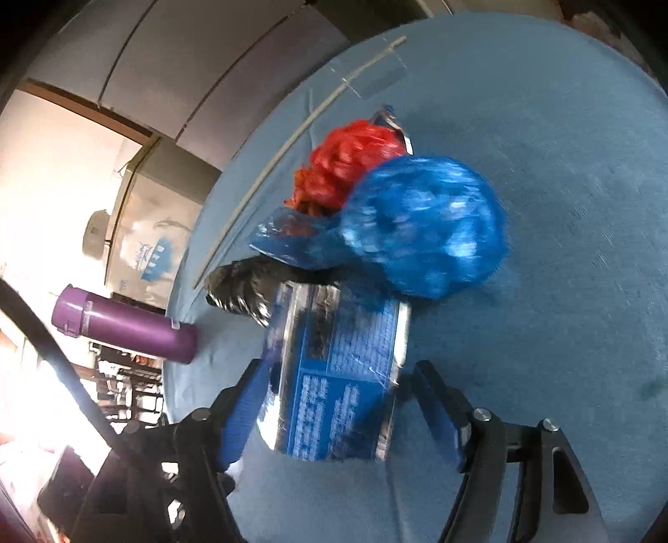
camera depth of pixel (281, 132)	36.4 cm
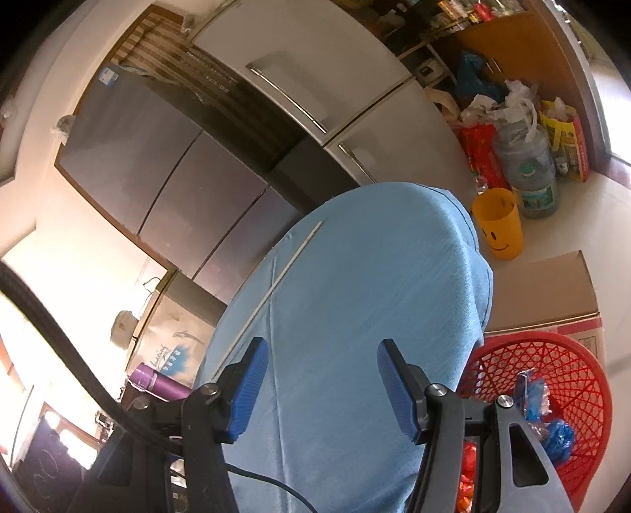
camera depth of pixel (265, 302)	65.3 cm
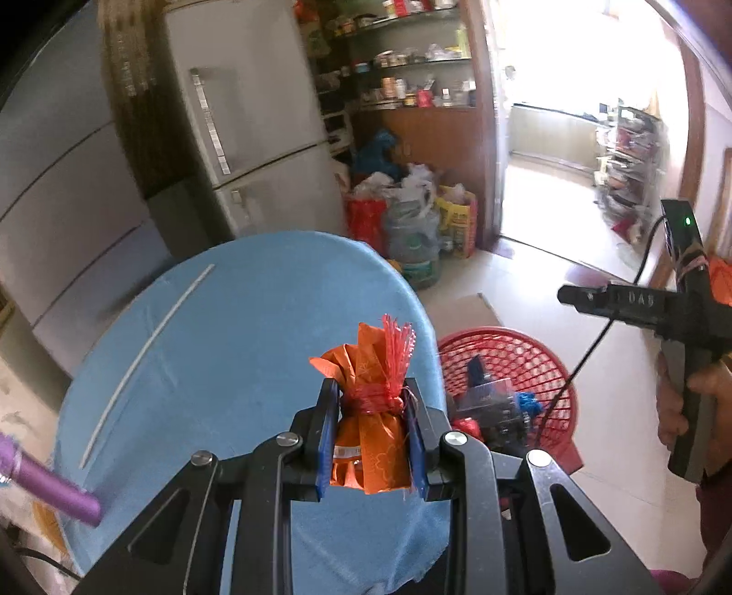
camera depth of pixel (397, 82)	120.0 cm
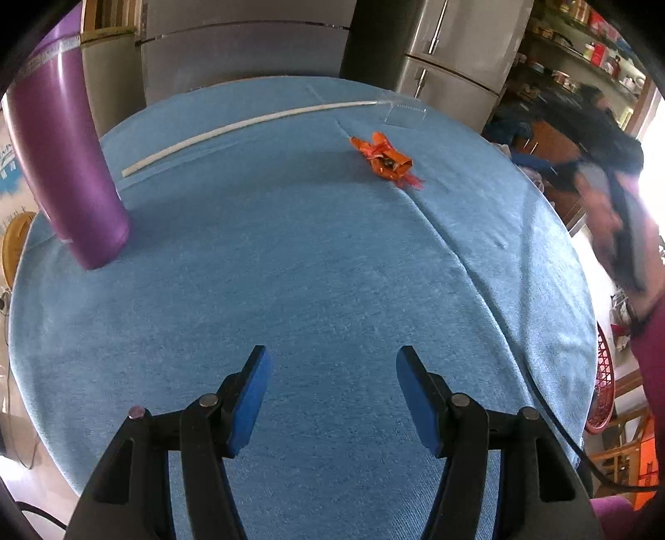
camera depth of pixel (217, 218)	18.2 cm
